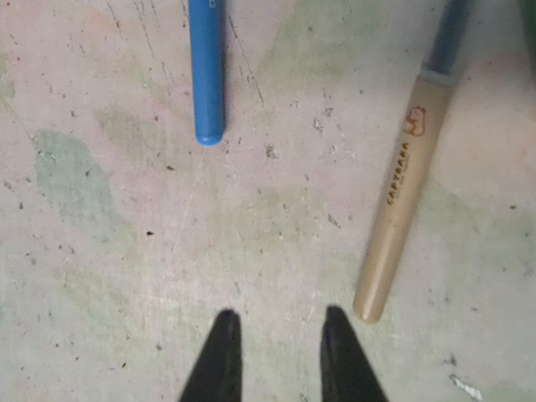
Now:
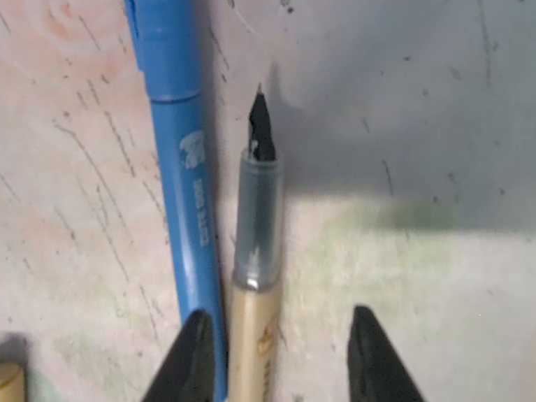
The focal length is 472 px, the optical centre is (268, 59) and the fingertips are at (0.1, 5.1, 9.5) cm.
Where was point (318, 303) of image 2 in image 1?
[287, 68]
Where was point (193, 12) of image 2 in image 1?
out of view
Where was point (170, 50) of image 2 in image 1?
out of view
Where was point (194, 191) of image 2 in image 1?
out of view
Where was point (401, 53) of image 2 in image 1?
out of view
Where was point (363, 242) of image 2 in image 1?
[320, 17]
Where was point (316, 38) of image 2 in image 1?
out of view
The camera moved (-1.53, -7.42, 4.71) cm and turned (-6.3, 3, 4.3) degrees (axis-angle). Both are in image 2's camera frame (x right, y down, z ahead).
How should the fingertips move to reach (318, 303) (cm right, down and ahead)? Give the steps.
Same point in image 1: (287, 68)
Lens distortion: small
Corrected for the turn = (287, 68) rotated by (6.3, -3, -4.3) degrees = (261, 16)
Shift in y = 16 - 303 = -287 px
Pixels from centre = 16 - 59 = -43 px
Depth = (focal length × move down - pixels from centre × move ahead) / shift = (472 × (-7.42) - (-43) × 4.71) / (-287) = (-3502.24 - (-202.53)) / (-287) = -3299.71 / (-287) = 11.5 cm
Right of the camera ≈ 1.2 cm
Down from the camera ≈ 5.5 cm
Offset = (right, down, depth) - fingertips = (1.2, 5.5, 11.5) - (0.1, 5.1, 9.5) = (1.1, 0.4, 2.0) cm
Between the fingers? no
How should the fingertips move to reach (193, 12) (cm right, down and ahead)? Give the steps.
Same point in image 1: out of view, so can't triangulate
Depth ≈ 10.7 cm
Right of the camera = (x - centre x) × depth / focal length = (193 - 268) × 10.7 / 472 = -1.7 cm
Down from the camera = (y - centre y) × depth / focal length = (12 - 59) × 10.7 / 472 = -1.1 cm
Offset = (right, down, depth) - fingertips = (-1.7, -1.1, 10.7) - (0.1, 5.1, 9.5) = (-1.8, -6.2, 1.2) cm
Between the fingers? no
